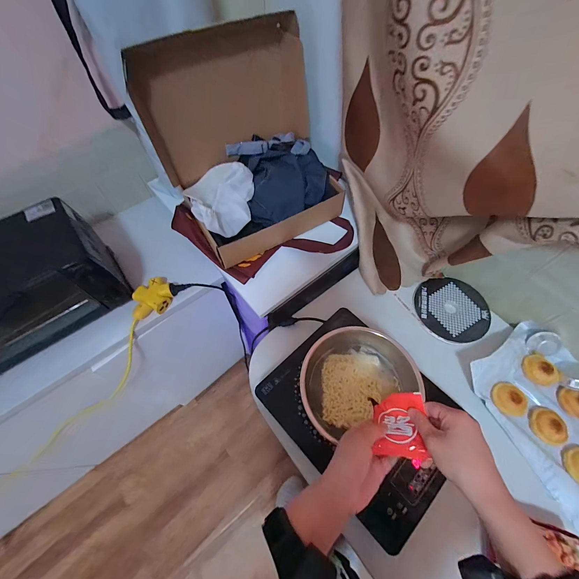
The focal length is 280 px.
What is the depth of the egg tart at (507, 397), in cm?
58.0
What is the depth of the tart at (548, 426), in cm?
55.4
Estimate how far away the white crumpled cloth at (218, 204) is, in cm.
67.4
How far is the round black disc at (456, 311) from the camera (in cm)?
69.5
